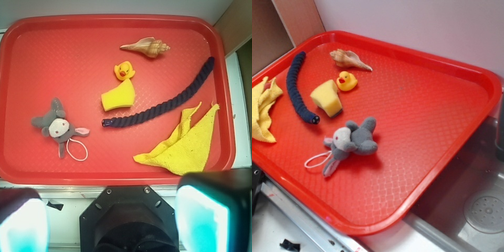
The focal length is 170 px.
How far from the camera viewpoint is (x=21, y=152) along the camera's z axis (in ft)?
0.924

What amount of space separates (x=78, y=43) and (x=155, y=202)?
1.013 ft

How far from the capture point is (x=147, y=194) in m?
0.276

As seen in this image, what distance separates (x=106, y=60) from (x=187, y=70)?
15.0 cm

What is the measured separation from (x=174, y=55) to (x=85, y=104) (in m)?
0.188

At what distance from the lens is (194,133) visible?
28.8 cm

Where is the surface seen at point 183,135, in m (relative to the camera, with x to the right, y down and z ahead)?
(0.094, 0.015, 0.290)

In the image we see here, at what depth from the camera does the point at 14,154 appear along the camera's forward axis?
280mm

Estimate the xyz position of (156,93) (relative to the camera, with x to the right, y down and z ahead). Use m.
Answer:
(0.054, -0.059, 0.315)

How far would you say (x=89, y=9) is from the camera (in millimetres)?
302

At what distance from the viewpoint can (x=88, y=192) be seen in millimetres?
286

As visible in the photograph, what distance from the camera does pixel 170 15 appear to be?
32.4 cm

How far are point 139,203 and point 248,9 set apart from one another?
0.341m

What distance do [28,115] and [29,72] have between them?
79 mm

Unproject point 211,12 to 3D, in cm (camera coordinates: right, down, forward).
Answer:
(16.1, -21.2, 31.5)

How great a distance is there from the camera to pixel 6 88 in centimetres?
29.1

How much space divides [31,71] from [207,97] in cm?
32.5

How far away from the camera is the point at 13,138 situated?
11.15 inches
